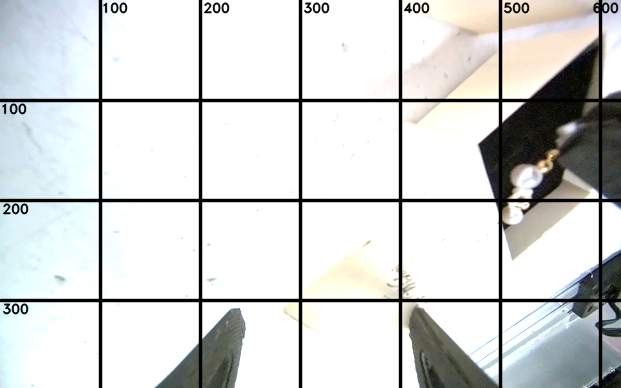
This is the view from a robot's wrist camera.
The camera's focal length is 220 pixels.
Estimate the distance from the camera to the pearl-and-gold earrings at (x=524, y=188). Roughly 8.5 cm from the viewpoint.
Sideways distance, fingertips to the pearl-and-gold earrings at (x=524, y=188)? Roughly 8.1 cm right for the pearl-and-gold earrings at (x=524, y=188).
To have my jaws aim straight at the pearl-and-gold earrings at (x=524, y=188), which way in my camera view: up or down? Head up to aim at the pearl-and-gold earrings at (x=524, y=188).
